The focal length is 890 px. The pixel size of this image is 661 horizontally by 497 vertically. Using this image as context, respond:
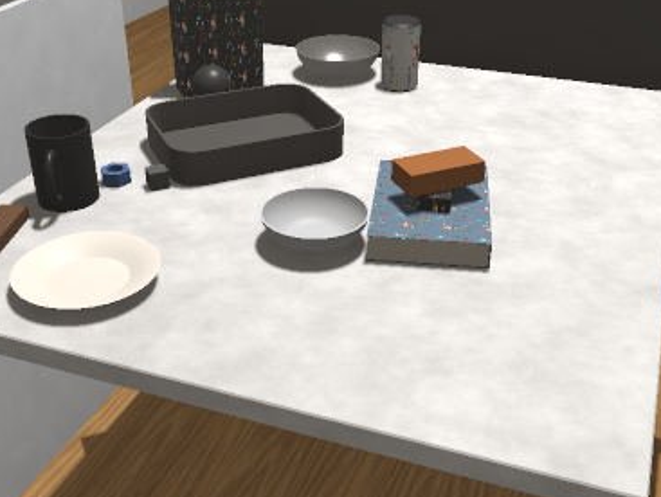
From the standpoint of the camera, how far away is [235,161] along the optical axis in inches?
49.95

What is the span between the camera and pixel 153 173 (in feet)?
4.063

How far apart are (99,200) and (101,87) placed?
75.1 cm

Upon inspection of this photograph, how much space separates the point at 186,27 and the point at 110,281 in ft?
2.024

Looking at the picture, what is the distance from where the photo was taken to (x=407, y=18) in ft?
5.098

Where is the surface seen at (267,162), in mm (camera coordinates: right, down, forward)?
(-91, -124, 1292)

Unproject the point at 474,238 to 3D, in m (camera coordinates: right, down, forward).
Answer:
(0.173, -0.012, 1.069)

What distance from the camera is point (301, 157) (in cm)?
131.2

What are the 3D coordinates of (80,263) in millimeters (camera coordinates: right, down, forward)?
(-303, 19, 1076)

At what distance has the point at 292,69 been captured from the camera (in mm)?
1692

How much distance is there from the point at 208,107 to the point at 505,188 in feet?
1.632

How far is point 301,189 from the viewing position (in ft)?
3.835

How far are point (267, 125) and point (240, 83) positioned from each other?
176 mm

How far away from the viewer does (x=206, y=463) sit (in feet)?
6.475

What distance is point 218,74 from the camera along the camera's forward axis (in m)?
1.497

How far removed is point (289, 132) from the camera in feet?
4.673
